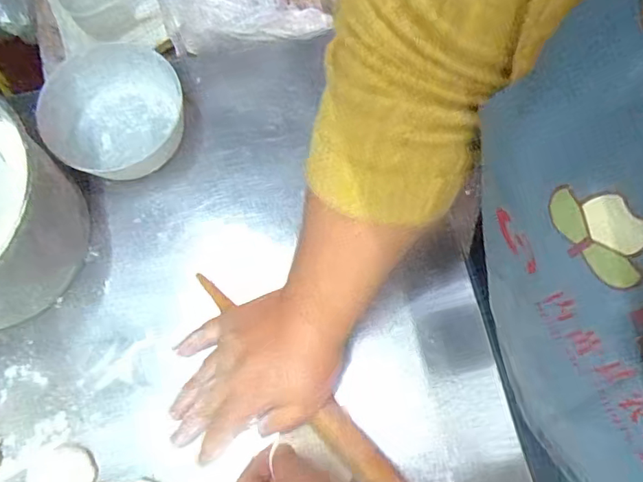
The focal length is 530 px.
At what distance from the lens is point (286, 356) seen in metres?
0.362

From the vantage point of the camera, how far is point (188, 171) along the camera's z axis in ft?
1.534

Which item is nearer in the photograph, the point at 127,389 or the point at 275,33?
the point at 127,389

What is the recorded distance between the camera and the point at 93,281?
0.441 meters

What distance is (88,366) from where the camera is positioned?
423 mm

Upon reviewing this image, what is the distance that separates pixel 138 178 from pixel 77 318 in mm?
127

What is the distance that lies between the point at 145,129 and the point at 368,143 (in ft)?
0.887

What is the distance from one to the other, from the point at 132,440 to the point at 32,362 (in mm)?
104

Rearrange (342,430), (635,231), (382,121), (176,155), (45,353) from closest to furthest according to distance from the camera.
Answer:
(635,231) → (382,121) → (342,430) → (45,353) → (176,155)

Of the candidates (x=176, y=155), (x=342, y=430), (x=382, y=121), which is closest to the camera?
(x=382, y=121)

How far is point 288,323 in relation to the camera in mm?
368

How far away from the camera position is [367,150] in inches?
11.05

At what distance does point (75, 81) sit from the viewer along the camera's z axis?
1.562 ft

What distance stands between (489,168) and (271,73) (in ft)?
1.042

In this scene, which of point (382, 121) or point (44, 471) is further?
point (44, 471)

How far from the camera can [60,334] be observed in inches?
16.97

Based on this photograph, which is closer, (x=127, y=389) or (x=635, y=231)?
(x=635, y=231)

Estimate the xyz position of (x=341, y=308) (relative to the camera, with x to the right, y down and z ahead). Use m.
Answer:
(0.013, 0.044, 0.345)

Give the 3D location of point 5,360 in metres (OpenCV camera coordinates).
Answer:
(-0.253, 0.095, 0.426)

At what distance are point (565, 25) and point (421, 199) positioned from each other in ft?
0.488

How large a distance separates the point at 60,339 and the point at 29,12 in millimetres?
388

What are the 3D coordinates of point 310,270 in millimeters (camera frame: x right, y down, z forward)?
(-7, 19, 353)

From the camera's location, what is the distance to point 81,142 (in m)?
0.466
